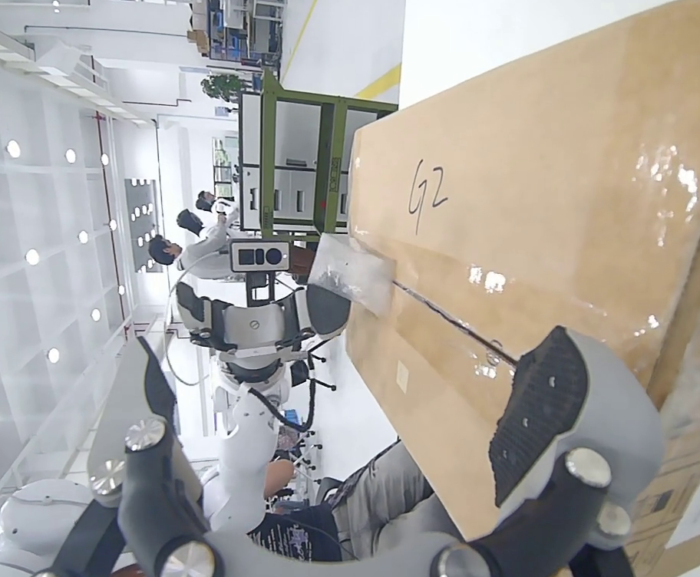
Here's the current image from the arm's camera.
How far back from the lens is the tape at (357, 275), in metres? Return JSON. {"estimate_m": 0.299}
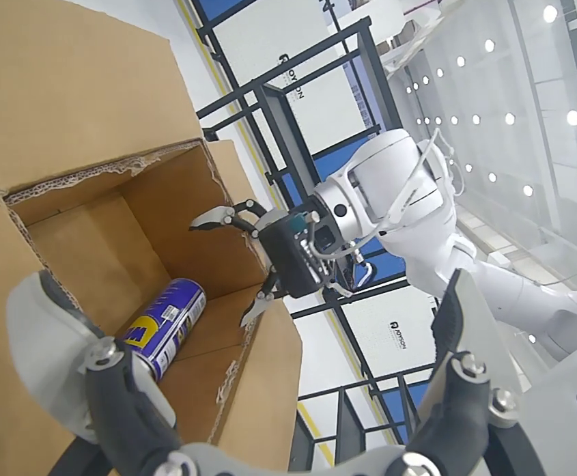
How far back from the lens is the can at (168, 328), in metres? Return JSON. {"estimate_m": 0.382}
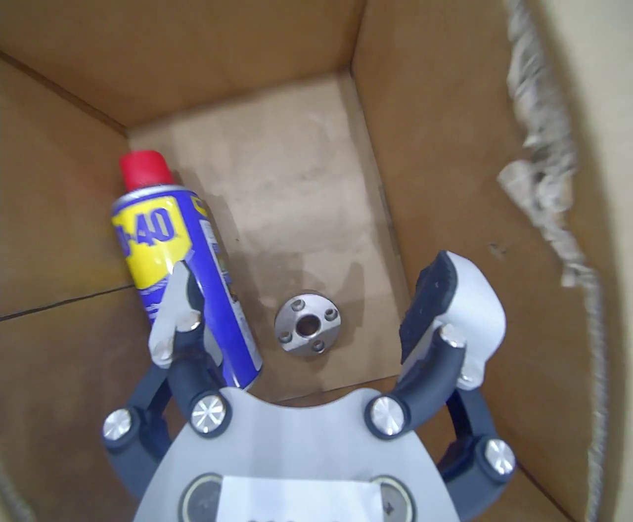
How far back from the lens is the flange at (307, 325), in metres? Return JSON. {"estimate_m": 0.213}
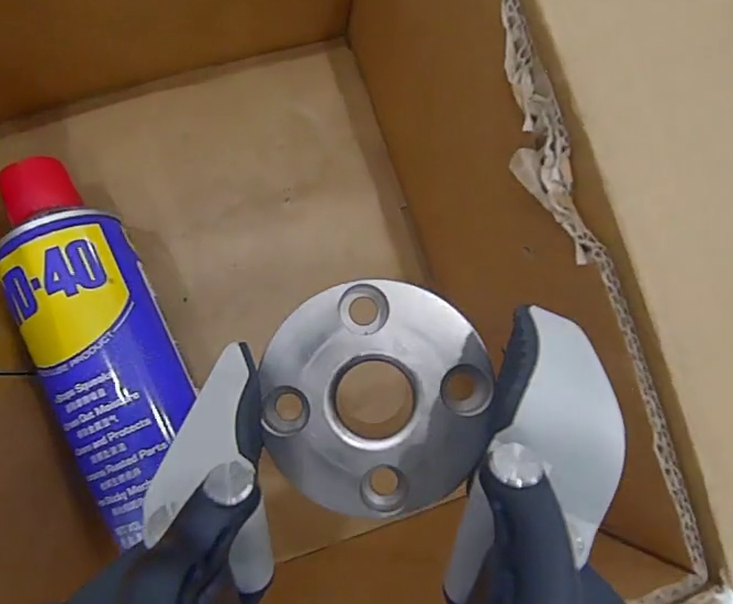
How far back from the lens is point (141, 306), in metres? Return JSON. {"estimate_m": 0.237}
